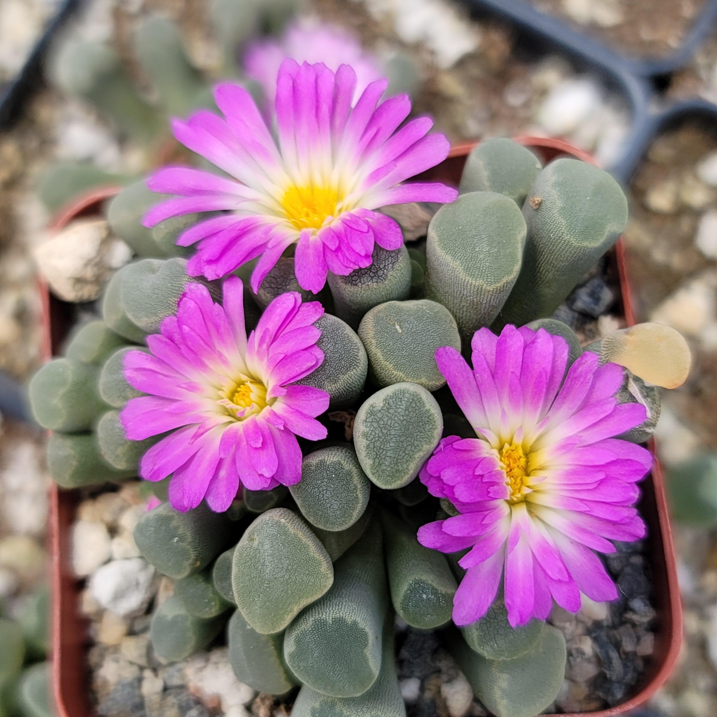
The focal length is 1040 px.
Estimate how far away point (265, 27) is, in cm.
14.6
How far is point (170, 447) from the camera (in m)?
0.095
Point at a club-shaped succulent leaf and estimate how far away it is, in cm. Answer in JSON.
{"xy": [343, 624], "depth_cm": 9.3}
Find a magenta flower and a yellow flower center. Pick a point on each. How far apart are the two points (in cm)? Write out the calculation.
Magenta flower: at (299, 176), depth ~ 10.3 cm
Yellow flower center: at (515, 471), depth ~ 9.6 cm
Difference across the image ~ 3.5 cm
Depth difference = 10.3 - 9.6 = 0.7 cm
Total distance = sqrt(difference across the image**2 + depth difference**2) = sqrt(3.5**2 + 0.7**2) = 3.6 cm
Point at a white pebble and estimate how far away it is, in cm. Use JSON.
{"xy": [81, 259], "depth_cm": 12.5}
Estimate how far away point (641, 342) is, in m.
0.099
